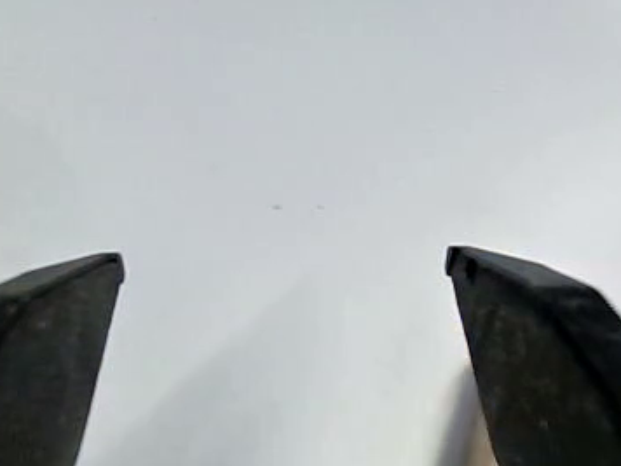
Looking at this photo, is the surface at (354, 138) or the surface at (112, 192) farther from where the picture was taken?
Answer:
the surface at (354, 138)
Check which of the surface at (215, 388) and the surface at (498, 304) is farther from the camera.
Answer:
the surface at (215, 388)
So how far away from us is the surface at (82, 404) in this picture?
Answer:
~0.087 m
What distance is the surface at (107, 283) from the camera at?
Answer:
~0.093 m
